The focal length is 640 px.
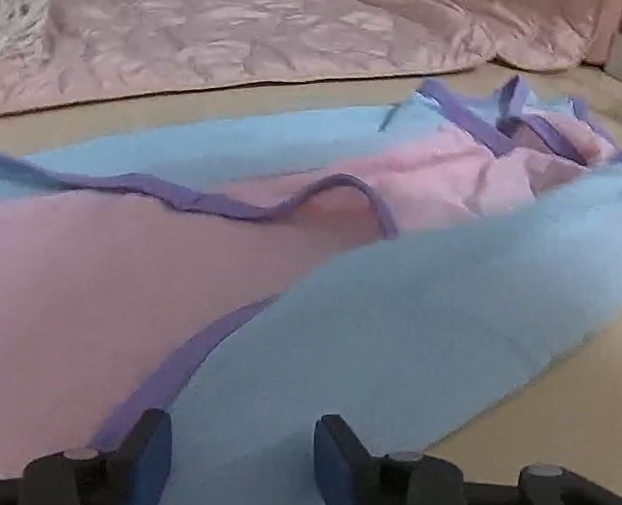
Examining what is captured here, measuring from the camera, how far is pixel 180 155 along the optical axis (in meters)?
0.28

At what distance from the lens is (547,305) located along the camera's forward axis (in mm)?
244

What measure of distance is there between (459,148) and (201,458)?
8.74 inches

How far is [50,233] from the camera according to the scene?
0.22 meters

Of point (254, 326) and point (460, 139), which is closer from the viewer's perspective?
point (254, 326)

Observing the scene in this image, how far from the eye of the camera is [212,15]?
1.555 feet

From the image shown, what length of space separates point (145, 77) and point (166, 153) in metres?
0.10

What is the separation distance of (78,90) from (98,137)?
49 mm

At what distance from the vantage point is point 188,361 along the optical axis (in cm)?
18.4

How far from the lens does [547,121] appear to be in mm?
358

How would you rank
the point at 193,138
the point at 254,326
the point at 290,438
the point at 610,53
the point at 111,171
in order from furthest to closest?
1. the point at 610,53
2. the point at 193,138
3. the point at 111,171
4. the point at 254,326
5. the point at 290,438

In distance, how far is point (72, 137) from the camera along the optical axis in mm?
301

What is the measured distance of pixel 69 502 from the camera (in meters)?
0.08

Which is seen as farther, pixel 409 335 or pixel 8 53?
pixel 8 53

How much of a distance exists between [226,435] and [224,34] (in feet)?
1.12

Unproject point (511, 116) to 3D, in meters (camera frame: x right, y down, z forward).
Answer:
(0.119, -0.080, 0.360)

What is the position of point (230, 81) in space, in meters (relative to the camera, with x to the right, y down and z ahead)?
(-0.047, -0.103, 0.376)

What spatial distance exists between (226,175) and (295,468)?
5.87 inches

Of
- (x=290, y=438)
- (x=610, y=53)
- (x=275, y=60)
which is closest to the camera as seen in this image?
(x=290, y=438)

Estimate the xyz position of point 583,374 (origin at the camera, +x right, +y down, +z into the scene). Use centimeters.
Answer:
(10.4, 4.5, 22.5)

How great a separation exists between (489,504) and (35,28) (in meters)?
0.38

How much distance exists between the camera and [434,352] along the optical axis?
210 mm

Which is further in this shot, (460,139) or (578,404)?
(460,139)
